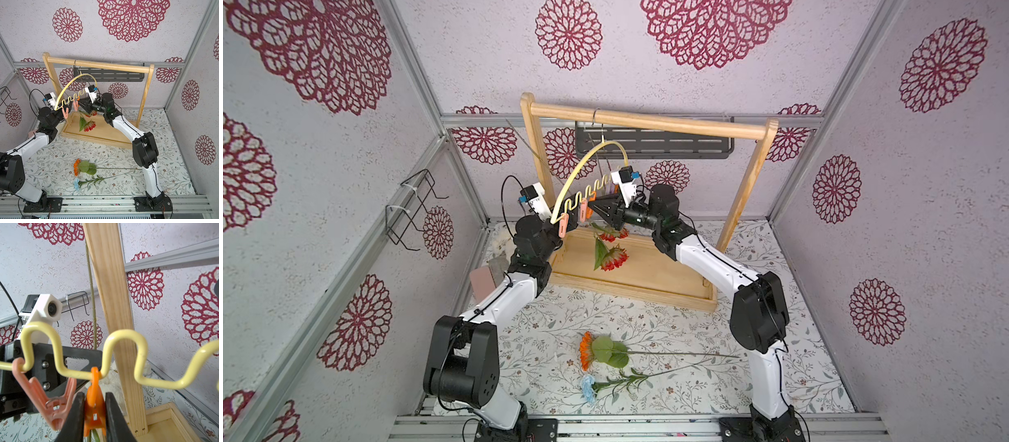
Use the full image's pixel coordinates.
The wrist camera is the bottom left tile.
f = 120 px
distance from camera to the orange clothespin seen at [94, 408]? [centimetres]
8.4 cm.

